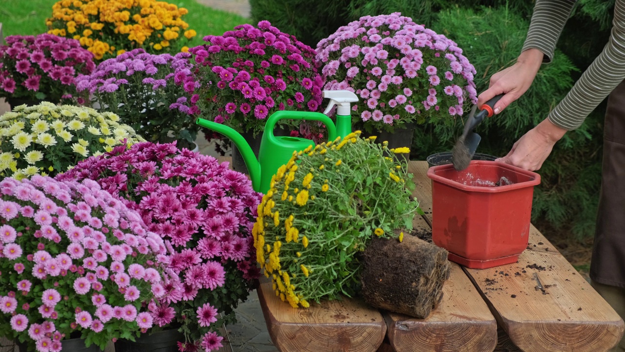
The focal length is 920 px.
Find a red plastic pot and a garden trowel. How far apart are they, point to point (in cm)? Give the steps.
Red plastic pot: at (482, 211), depth ≈ 181.1 cm
Garden trowel: at (470, 136), depth ≈ 192.0 cm
Difference across the image ≈ 15.4 cm
Depth difference = 192.0 - 181.1 = 10.9 cm
Straight-line distance = sqrt(difference across the image^2 + depth difference^2) = sqrt(15.4^2 + 10.9^2) = 18.9 cm
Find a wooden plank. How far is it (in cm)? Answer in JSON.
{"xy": [447, 320], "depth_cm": 168.0}
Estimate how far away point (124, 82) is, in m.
2.695
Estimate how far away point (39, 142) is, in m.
2.206
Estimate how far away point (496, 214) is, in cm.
181.7
